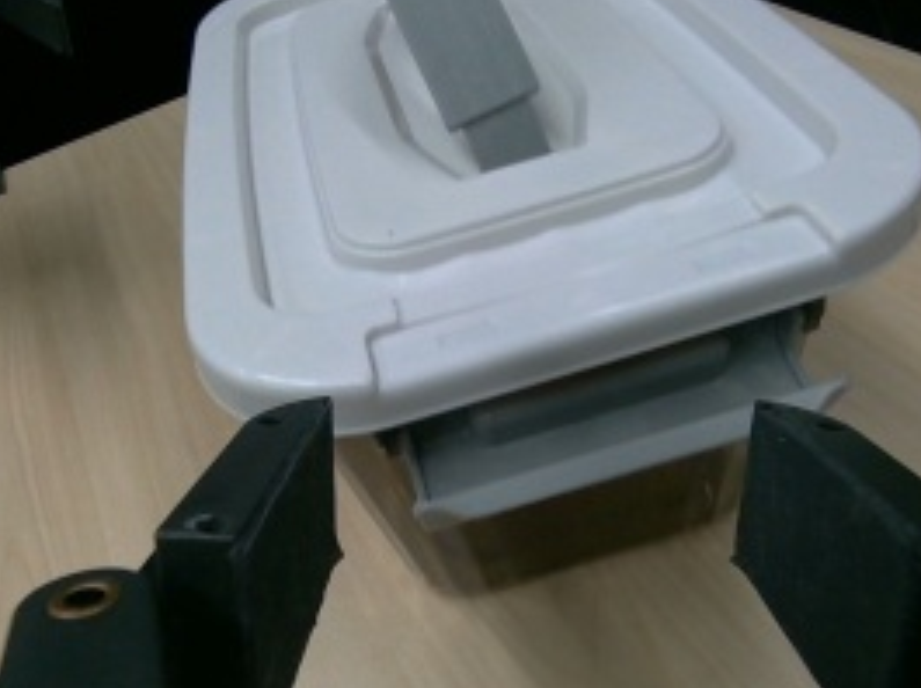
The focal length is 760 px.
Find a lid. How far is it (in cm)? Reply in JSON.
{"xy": [411, 283], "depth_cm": 16.8}
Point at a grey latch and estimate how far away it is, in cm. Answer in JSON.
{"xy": [453, 19], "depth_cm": 17.9}
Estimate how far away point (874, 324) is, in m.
0.303
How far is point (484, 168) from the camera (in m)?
0.182
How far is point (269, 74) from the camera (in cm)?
25.6
